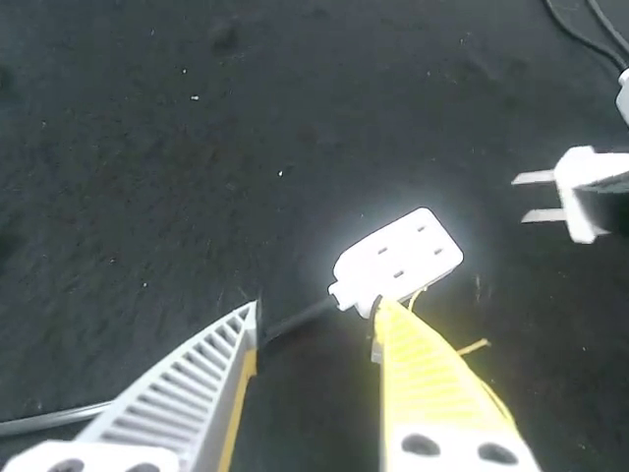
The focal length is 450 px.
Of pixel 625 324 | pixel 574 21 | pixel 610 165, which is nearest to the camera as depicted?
pixel 610 165

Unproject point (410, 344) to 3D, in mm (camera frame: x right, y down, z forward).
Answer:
(25, 27, 106)

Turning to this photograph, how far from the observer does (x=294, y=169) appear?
0.226 m

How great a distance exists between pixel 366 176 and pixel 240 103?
79 millimetres

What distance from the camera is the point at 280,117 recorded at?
242 millimetres

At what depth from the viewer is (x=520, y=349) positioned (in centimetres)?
19.5

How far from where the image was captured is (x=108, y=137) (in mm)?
220

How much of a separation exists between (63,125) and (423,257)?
182 mm

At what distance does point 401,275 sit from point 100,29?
0.715ft

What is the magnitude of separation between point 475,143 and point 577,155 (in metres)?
0.141

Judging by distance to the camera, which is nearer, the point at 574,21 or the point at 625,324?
the point at 625,324

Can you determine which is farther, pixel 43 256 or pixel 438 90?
pixel 438 90

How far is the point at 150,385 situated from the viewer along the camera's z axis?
90 millimetres

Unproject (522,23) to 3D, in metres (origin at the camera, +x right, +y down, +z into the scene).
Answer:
(0.154, -0.145, 0.315)

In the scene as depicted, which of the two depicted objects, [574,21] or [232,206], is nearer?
[232,206]

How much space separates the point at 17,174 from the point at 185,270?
0.091m

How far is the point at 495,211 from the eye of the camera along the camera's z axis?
231mm

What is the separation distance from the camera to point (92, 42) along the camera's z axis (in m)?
0.251

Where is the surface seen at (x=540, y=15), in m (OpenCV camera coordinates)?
(0.170, -0.155, 0.322)

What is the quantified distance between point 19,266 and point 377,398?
154mm

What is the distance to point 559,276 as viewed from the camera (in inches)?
8.51

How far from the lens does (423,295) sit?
201 mm

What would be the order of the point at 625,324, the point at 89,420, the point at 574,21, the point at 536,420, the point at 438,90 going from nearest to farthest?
the point at 89,420 → the point at 536,420 → the point at 625,324 → the point at 438,90 → the point at 574,21
